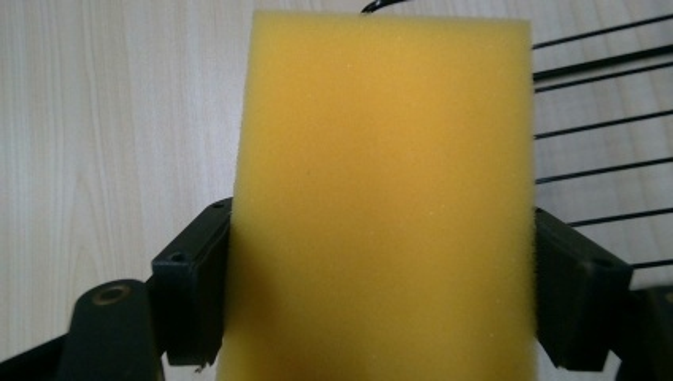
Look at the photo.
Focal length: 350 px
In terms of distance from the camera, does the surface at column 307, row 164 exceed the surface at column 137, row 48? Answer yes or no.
No
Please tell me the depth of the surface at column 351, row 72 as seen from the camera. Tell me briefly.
About 7.7 cm from the camera.
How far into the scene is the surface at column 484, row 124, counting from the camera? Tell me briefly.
Roughly 7.6 cm.
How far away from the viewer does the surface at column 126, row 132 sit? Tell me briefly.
Its depth is about 19.9 cm.
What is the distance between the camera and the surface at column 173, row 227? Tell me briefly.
Its depth is about 18.7 cm.
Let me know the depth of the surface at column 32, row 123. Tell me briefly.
I'd estimate 20.9 cm.
